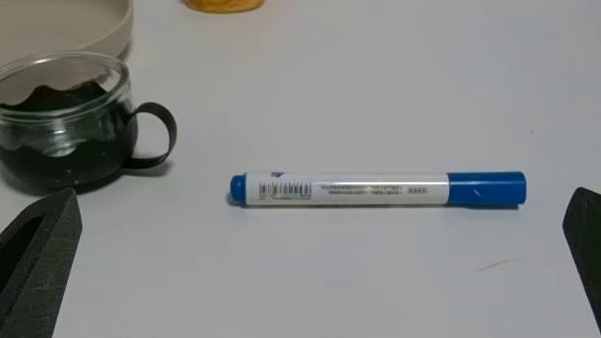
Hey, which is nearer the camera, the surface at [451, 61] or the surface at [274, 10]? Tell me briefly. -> The nearer one is the surface at [451, 61].
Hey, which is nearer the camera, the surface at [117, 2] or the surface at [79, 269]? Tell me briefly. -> The nearer one is the surface at [79, 269].
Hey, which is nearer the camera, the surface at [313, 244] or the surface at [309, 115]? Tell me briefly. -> The nearer one is the surface at [313, 244].
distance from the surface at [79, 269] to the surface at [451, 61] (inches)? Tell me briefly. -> I'd say 12.6 inches.
